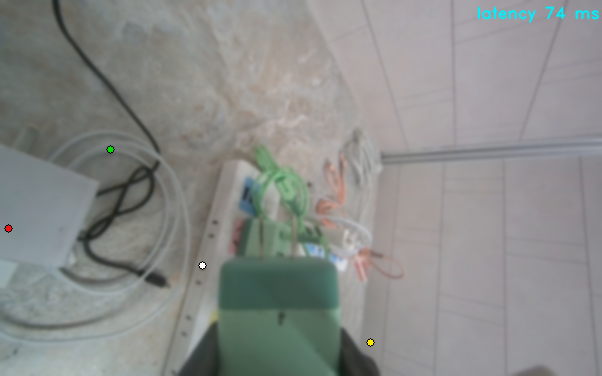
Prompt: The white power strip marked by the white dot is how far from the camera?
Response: About 21.9 cm.

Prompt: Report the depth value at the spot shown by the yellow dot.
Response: Roughly 72.5 cm.

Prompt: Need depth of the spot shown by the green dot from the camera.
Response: The depth is 16.6 cm.

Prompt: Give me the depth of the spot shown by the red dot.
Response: About 10.6 cm.

